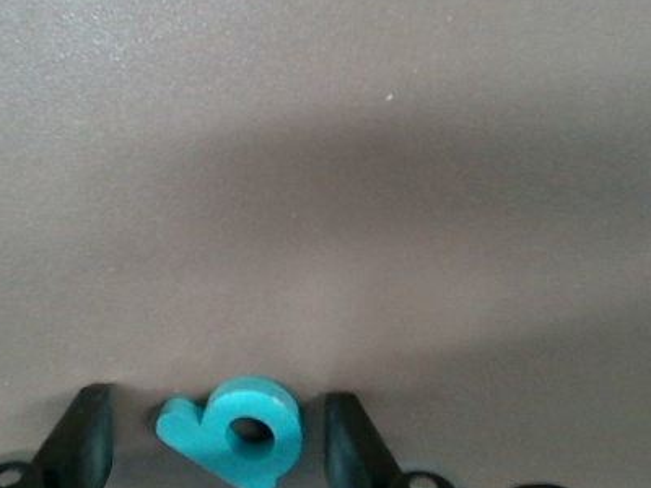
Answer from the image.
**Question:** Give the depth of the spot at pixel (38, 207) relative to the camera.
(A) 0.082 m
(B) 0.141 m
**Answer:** B

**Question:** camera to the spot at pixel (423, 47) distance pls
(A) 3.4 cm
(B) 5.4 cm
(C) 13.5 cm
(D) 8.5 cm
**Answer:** C

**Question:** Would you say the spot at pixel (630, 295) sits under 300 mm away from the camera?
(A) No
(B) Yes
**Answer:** B

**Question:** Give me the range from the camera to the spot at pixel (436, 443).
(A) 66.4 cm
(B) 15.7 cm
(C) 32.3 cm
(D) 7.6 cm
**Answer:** B

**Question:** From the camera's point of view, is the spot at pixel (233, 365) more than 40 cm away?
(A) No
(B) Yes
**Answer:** A

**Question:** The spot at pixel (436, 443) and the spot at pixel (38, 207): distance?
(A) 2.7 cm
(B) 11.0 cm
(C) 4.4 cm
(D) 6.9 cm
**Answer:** B

